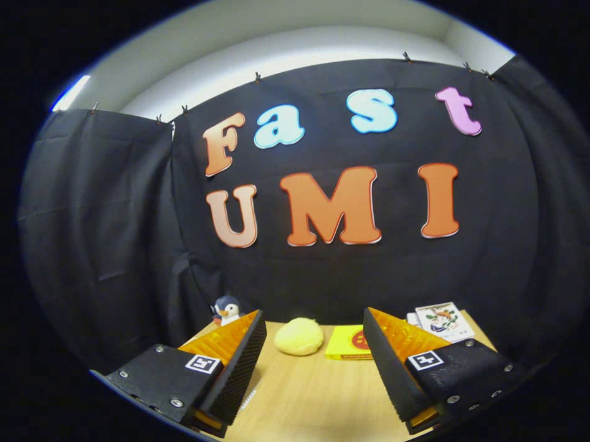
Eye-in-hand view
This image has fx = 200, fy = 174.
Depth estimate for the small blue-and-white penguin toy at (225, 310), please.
Around 67.9 centimeters.
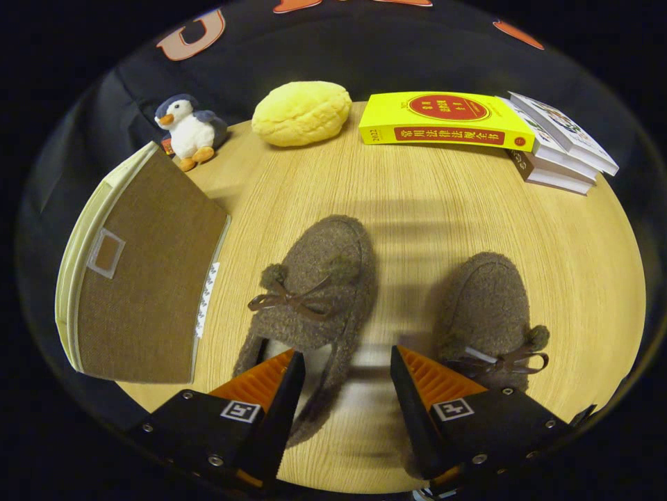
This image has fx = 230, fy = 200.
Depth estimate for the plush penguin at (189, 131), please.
Around 36.0 centimeters.
